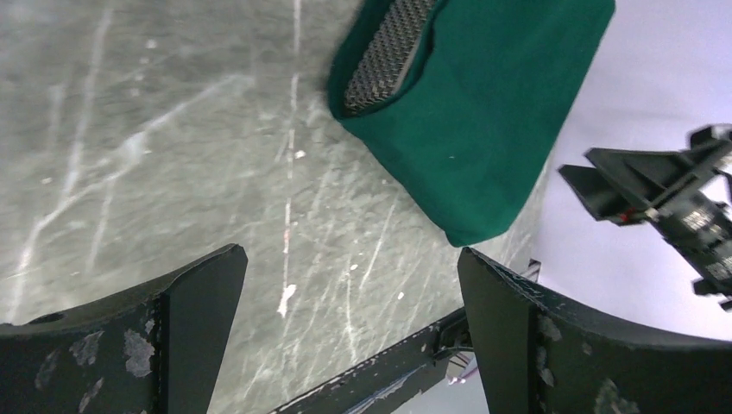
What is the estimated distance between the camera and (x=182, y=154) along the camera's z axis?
0.245 meters

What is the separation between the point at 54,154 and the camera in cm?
20.0

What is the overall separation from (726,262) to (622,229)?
0.344m

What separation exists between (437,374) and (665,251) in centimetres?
46.5

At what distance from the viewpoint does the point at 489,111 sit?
36.0cm

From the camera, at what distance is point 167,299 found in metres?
0.092

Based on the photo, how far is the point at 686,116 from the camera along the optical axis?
614mm

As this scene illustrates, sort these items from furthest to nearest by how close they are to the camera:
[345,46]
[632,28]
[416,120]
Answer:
1. [632,28]
2. [345,46]
3. [416,120]

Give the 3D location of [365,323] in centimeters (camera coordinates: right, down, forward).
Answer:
(0.1, 13.3, 43.6)

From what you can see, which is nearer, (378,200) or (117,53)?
(117,53)

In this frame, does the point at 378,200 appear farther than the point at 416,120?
Yes

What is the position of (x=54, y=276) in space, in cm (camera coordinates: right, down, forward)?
(-18.0, 3.9, 21.4)

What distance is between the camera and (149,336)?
3.32 inches

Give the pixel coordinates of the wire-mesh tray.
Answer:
[384,52]

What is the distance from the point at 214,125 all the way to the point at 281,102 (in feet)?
0.184

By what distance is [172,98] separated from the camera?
9.14 inches

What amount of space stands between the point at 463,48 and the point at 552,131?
22.3 cm

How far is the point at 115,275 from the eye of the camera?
236 millimetres
